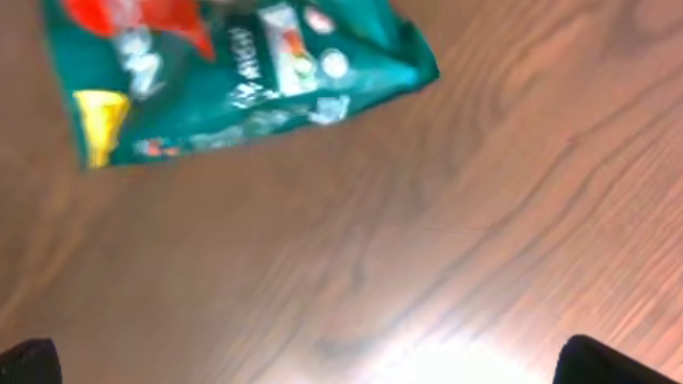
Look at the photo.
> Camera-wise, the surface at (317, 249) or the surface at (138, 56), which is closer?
the surface at (138, 56)
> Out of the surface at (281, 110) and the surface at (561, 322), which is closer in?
the surface at (281, 110)
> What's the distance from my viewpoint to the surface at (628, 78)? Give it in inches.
13 in
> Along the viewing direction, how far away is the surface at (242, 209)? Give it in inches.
13 in
